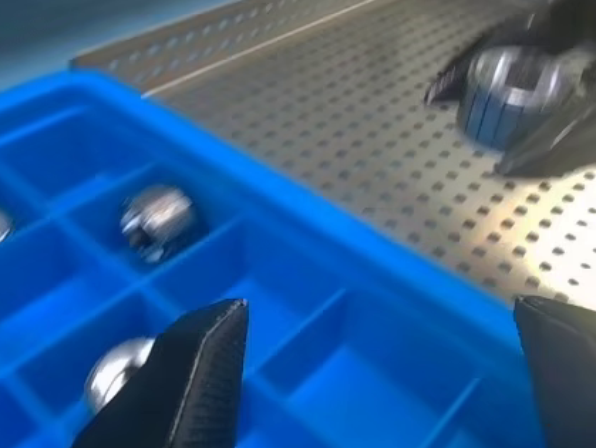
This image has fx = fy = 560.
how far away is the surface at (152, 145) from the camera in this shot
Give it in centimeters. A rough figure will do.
26 centimeters
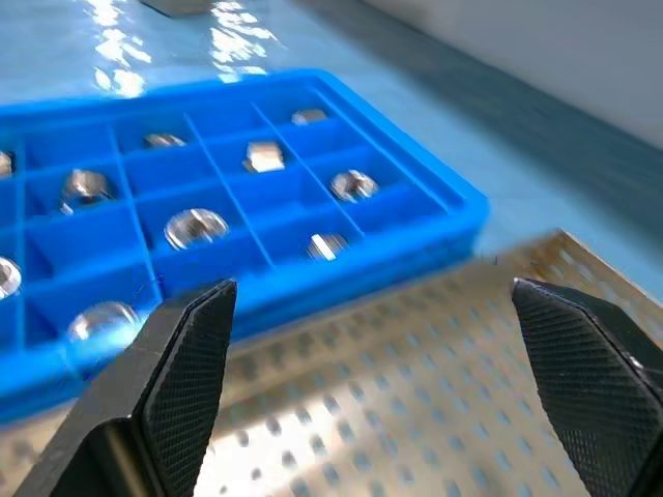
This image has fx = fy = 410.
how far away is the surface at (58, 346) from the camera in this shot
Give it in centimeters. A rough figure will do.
15 centimeters
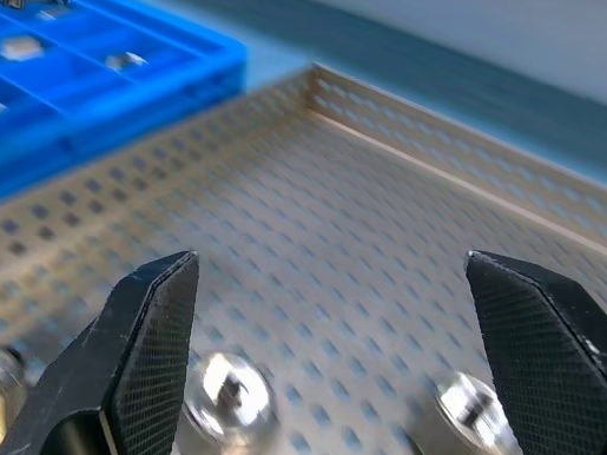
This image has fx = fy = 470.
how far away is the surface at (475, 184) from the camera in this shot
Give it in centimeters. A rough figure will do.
33 centimeters
